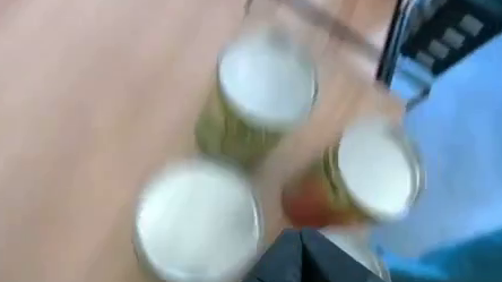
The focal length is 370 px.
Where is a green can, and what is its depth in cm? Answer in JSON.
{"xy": [262, 95], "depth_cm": 23.1}
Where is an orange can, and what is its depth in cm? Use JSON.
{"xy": [361, 185], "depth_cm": 23.1}
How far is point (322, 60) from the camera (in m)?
0.376
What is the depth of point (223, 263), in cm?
19.6
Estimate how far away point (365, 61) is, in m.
0.601
